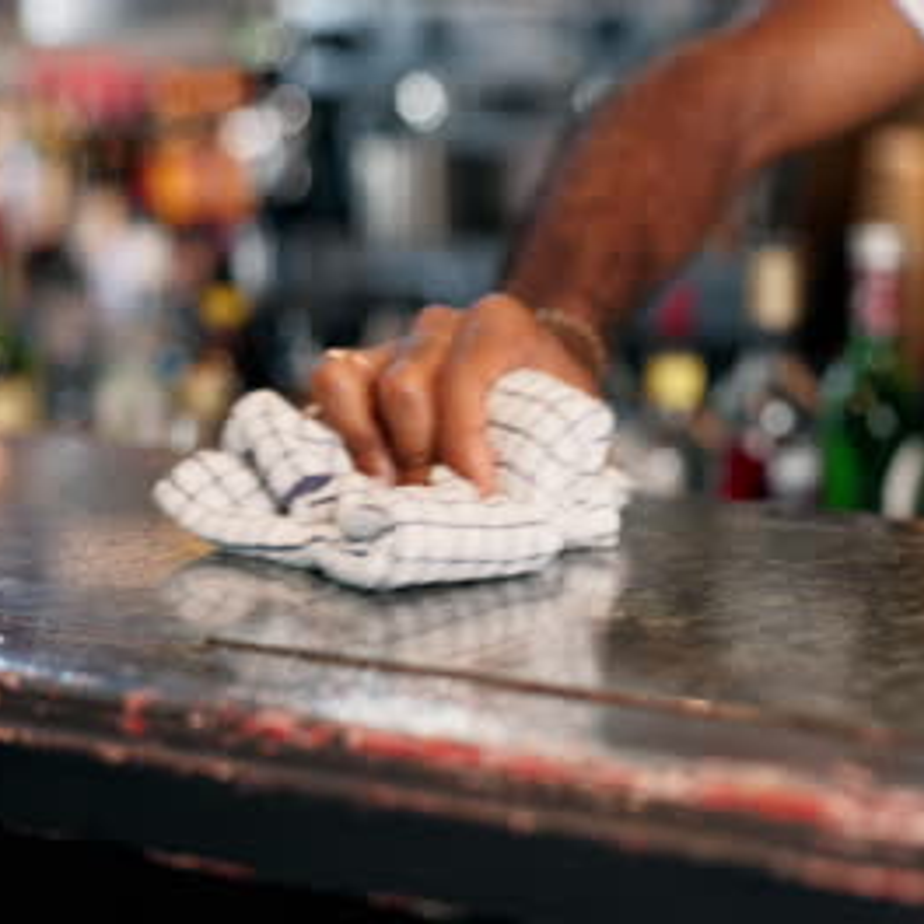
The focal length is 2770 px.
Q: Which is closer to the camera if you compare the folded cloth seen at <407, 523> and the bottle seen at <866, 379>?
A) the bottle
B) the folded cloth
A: B
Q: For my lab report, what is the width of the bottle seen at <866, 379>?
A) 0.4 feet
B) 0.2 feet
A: B
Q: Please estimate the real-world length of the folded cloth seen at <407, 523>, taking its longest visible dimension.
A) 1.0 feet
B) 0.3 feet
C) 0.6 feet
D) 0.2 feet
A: C
